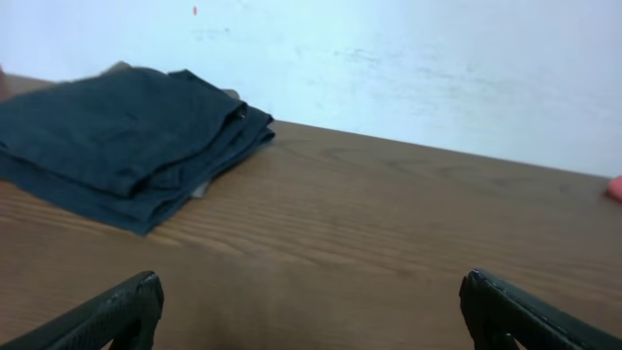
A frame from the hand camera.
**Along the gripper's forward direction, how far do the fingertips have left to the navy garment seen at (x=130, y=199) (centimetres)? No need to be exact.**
21

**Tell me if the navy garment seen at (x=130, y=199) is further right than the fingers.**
Nope.

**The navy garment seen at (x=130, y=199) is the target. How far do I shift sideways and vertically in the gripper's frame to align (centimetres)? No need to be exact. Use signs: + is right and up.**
[-19, -9]

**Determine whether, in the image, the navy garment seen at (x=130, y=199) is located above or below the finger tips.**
Above.

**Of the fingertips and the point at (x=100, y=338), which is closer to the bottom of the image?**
The point at (x=100, y=338).

